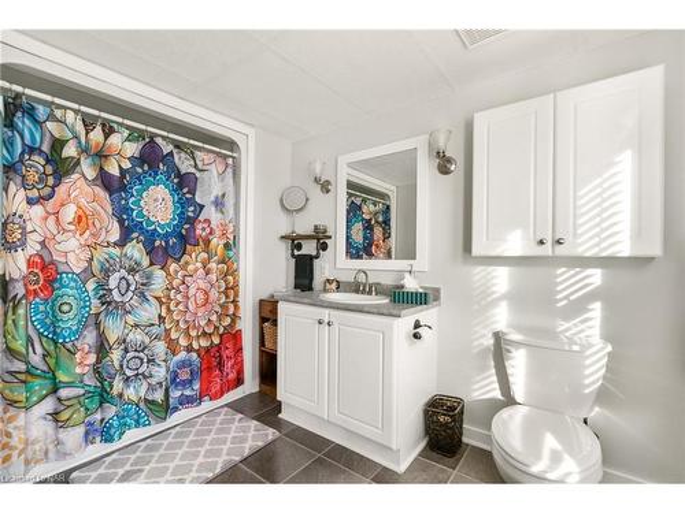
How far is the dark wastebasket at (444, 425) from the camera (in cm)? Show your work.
Edges: (445, 394), (441, 455)
Physical span ≈ 34.3 cm
Apparent span = √((445 − 441)² + (455 − 394)²) = 61 px
Focal length ≈ 300 px
Distance from the camera = focal length × physical span / apparent span = 300 × 34.3 / 61 = 168.7 cm
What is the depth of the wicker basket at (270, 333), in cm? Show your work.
Edges: (269, 320), (269, 349)
Physical span ≈ 23.6 cm
Apparent span = 349 − 320 = 29 px
Distance from the camera = focal length × physical span / apparent span = 300 × 23.6 / 29 = 244.1 cm
